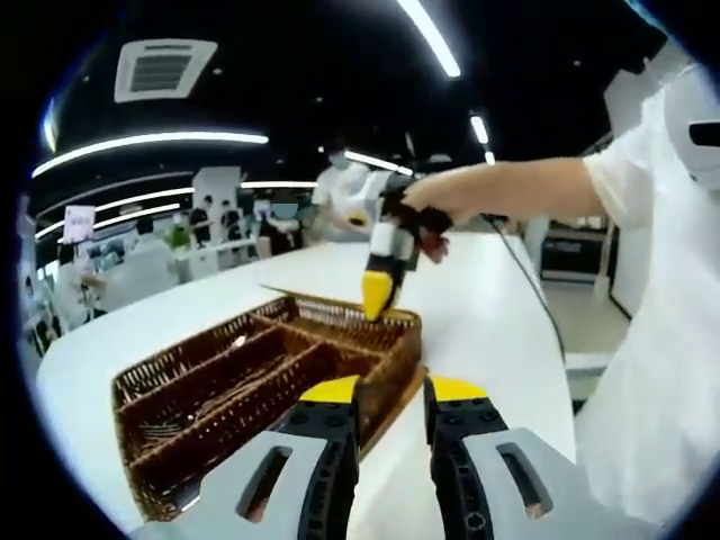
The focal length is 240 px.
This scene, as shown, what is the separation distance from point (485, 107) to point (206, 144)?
4.470 metres

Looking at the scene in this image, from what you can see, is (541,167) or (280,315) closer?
(541,167)

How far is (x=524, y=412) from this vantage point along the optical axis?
6.72 inches

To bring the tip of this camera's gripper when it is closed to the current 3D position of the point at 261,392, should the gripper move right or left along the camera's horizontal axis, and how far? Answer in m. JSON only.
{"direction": "left", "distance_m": 0.104}

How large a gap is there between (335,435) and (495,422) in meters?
0.054

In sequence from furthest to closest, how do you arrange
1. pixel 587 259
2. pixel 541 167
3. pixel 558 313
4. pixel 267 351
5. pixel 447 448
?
pixel 587 259
pixel 558 313
pixel 267 351
pixel 541 167
pixel 447 448

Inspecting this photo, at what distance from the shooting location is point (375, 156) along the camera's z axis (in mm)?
4033

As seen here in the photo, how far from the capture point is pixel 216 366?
0.202 m

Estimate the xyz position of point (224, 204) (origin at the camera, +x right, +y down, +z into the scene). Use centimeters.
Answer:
(-259.5, -119.1, 312.5)

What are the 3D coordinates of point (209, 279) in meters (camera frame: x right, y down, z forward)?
(-0.676, 0.009, 0.749)

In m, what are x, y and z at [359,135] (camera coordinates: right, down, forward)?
(-0.413, -2.443, 3.583)

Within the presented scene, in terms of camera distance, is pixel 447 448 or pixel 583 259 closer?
pixel 447 448

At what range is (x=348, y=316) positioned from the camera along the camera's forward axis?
34.6 centimetres

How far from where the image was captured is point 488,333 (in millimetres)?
326

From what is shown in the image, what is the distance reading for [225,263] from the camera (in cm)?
265.8

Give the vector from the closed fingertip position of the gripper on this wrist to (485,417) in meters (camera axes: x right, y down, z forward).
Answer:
(0.038, -0.001, -0.057)

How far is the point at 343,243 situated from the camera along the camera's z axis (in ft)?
4.597

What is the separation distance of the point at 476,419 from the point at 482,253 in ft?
3.151

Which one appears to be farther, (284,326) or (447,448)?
(284,326)

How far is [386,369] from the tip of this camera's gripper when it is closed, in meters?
0.081

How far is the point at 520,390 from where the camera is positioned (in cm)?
20.1

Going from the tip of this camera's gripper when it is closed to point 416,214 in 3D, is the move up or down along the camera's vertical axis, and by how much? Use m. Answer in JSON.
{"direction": "up", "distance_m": 0.119}

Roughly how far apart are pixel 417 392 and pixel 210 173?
171.02 inches

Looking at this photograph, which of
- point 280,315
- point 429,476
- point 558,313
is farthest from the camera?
point 558,313

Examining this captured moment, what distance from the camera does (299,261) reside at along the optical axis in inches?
38.04

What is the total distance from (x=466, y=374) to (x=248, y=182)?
4.352 m

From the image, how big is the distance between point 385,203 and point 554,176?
0.207 m
